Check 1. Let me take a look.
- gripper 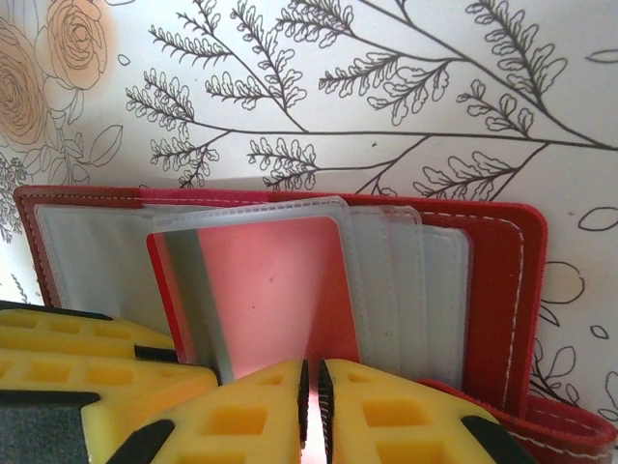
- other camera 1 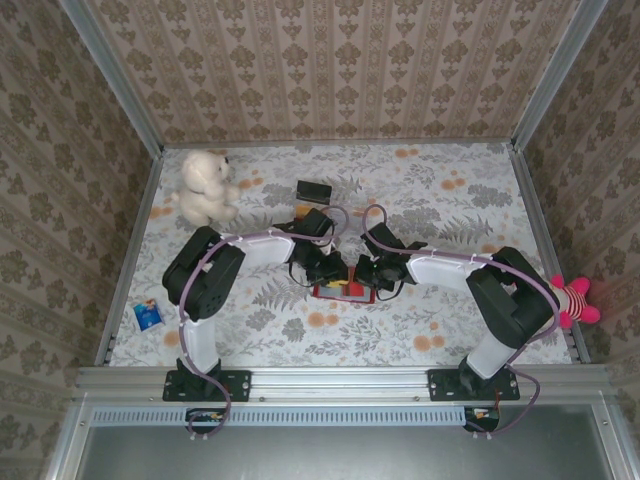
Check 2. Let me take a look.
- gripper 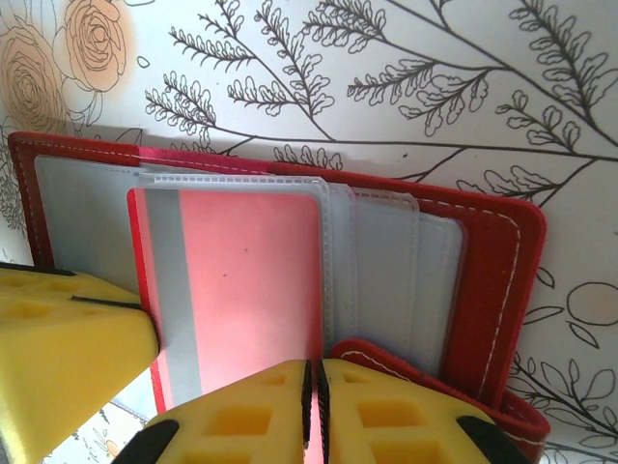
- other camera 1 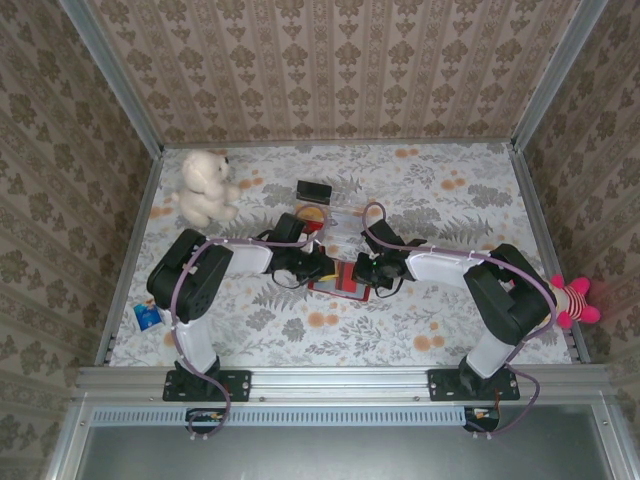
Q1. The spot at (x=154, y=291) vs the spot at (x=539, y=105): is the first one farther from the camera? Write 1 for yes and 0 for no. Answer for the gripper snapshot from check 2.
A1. 1

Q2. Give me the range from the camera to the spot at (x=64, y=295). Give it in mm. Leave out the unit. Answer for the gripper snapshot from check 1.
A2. 141

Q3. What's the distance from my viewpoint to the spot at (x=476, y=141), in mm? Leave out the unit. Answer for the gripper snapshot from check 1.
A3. 70

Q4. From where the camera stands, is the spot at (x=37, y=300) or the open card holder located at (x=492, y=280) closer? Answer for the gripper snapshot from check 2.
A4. open card holder located at (x=492, y=280)

